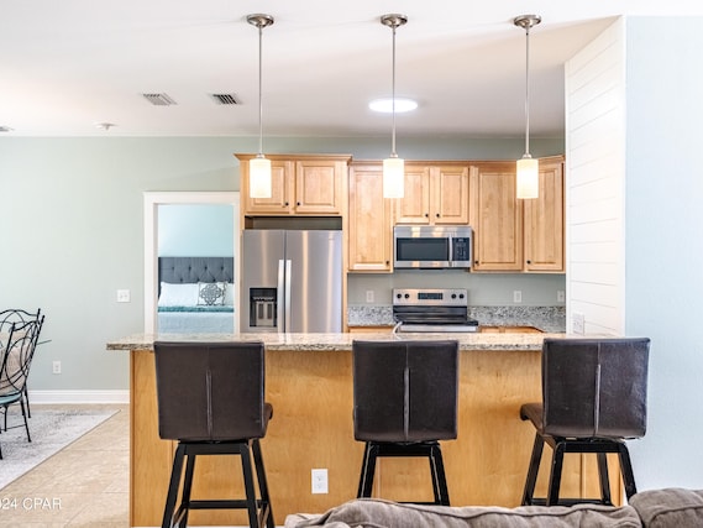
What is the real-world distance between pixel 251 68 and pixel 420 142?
2200 mm

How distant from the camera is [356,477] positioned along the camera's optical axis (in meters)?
2.65

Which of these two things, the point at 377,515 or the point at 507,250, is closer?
the point at 377,515

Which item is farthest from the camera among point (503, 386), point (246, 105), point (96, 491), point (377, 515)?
point (246, 105)

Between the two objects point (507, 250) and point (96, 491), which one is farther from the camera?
point (507, 250)

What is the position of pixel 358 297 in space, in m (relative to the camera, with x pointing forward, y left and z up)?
(5.19, -0.07, -0.31)

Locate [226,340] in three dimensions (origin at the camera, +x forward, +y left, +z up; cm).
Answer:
(236, 52, -32)

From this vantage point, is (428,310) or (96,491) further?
(428,310)

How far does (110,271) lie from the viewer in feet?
17.1

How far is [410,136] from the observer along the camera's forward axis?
199 inches

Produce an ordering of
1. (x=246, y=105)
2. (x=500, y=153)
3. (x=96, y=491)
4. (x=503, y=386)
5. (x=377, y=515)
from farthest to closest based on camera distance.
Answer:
(x=500, y=153)
(x=246, y=105)
(x=96, y=491)
(x=503, y=386)
(x=377, y=515)

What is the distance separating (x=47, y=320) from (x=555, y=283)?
4.66 meters

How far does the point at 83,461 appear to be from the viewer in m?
3.76

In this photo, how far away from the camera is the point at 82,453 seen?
393cm

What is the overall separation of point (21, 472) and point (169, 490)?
1936 mm

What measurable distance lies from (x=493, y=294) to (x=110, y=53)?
363 centimetres

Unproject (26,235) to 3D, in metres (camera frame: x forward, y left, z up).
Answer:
(5.22, 2.96, 0.26)

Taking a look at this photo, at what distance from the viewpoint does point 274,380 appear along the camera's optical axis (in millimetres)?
2660

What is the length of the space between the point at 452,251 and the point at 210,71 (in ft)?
8.05

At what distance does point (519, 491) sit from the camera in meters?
2.62

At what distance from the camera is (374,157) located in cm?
510

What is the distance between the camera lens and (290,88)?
145 inches

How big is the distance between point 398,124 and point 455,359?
9.50 ft
